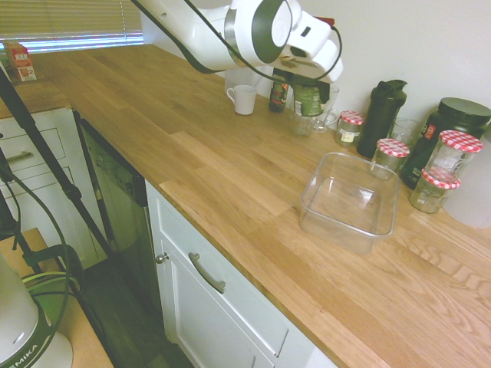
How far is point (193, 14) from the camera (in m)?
0.473
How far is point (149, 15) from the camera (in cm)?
42.4
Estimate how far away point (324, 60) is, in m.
0.538
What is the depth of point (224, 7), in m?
0.466
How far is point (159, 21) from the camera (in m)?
0.435
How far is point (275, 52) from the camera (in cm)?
45.9
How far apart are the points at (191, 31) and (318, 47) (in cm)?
21.8
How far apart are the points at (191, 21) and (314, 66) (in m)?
0.243
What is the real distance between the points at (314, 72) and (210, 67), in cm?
21.2
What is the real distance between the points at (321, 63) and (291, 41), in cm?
6.6
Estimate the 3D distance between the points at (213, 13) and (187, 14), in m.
0.041
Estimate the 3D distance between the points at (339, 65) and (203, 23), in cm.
26.2
